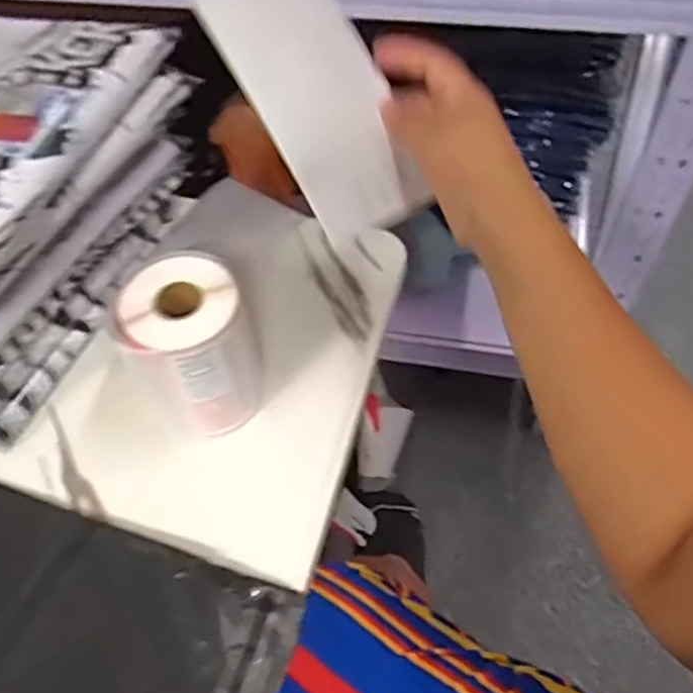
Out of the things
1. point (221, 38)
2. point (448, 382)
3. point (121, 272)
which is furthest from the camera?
point (448, 382)

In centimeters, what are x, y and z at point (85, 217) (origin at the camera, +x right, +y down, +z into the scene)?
(-16.6, -8.2, 41.5)

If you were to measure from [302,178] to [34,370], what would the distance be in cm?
24.0

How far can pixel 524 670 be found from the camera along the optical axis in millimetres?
445

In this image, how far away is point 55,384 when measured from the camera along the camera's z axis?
449mm

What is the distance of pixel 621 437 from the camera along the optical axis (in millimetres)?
337

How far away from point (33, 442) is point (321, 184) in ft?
0.86

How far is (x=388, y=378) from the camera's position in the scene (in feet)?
3.33

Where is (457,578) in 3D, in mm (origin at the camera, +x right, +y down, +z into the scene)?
(146, 307, 867)

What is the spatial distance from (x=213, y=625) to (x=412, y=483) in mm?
609

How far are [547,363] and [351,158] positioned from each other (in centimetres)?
15.3

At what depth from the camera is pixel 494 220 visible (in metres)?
0.35

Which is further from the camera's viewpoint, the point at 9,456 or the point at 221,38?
the point at 9,456

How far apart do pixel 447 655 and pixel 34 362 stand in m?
0.34

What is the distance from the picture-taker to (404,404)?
1.01m

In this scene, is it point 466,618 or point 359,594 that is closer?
point 359,594

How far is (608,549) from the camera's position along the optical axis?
0.34 meters

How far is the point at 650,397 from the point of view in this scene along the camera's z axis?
33.5 centimetres

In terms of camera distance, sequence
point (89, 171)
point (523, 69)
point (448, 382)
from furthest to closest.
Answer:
1. point (448, 382)
2. point (523, 69)
3. point (89, 171)

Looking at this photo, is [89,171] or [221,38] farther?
[89,171]

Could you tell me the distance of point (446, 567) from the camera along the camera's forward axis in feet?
2.88

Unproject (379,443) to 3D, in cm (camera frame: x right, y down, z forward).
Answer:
(4.6, 13.8, 92.7)

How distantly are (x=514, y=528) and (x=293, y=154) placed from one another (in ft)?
2.31
